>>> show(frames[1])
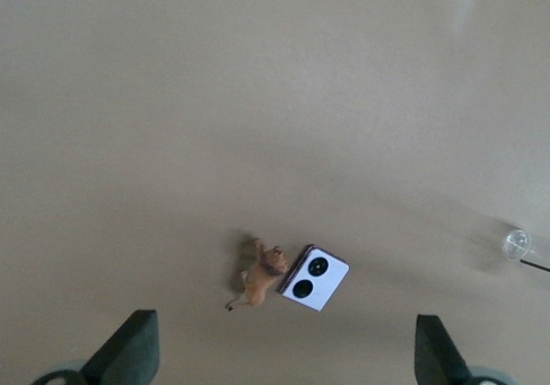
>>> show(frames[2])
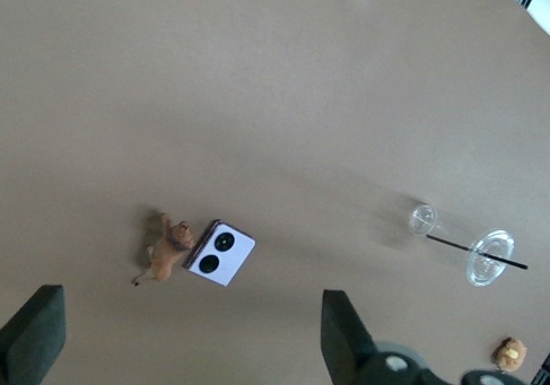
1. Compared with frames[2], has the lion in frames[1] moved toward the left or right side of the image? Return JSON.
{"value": "right"}
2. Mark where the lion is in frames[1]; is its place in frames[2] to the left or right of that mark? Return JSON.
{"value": "left"}
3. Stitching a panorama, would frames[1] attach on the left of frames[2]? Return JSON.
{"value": "yes"}
